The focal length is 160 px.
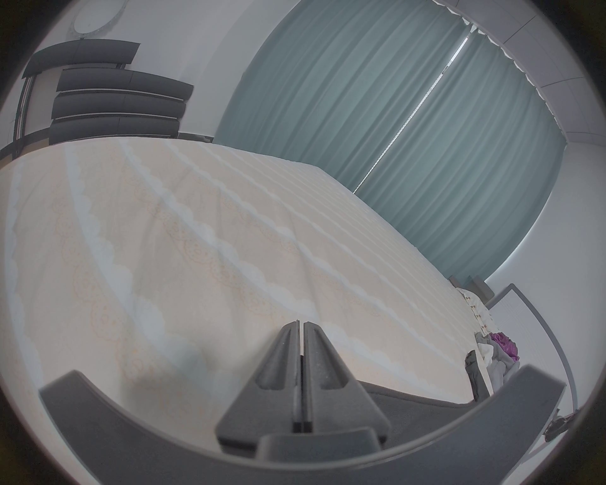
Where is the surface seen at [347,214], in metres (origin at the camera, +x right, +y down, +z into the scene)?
(0.130, -0.080, 0.455)

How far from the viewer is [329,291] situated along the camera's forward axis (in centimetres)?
15.7

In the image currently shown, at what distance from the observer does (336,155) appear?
1249 mm

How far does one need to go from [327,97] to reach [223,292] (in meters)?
1.630

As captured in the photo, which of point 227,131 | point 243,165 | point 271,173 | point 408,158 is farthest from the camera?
point 227,131

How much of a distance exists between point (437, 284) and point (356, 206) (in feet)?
1.640

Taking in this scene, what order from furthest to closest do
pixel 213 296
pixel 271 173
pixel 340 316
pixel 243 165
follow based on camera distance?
pixel 271 173 > pixel 243 165 > pixel 340 316 > pixel 213 296

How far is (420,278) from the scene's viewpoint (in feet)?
1.428

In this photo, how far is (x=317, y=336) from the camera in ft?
0.249

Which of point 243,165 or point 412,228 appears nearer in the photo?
point 243,165

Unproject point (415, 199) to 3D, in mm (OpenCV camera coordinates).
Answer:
(938, -360, 1162)

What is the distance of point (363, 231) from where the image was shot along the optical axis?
16.13 inches

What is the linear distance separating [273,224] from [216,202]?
7.0 centimetres

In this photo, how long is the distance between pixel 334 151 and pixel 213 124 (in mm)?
1405

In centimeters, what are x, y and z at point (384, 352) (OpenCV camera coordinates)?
(8.1, 10.7, 13.1)

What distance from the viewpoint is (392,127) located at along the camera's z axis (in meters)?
1.026

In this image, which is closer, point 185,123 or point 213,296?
point 213,296

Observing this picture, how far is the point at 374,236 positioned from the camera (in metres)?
0.445

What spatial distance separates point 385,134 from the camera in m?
1.065

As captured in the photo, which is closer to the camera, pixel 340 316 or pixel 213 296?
pixel 213 296

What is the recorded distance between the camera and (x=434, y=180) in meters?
1.055

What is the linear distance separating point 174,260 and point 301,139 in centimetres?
151.7

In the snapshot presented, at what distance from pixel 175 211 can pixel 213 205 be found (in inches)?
1.66
